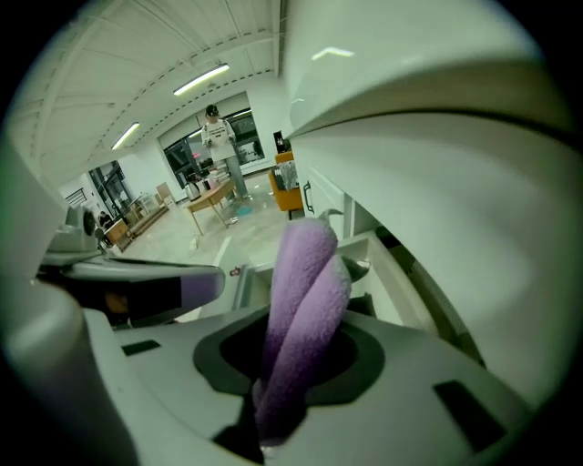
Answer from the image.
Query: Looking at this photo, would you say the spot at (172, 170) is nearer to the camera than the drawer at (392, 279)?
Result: nope
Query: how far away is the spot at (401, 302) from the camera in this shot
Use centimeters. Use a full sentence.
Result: The camera sees the spot at (401, 302) at a depth of 14.4 centimeters.
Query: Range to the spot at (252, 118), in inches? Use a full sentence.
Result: The range from the camera to the spot at (252, 118) is 124.3 inches.
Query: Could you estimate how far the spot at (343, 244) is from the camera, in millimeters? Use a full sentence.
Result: Seen from the camera, the spot at (343, 244) lies at a depth of 217 millimeters.
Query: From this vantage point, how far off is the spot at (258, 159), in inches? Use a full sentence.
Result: In this image, the depth of the spot at (258, 159) is roughly 153.0 inches.
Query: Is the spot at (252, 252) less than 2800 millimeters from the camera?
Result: yep
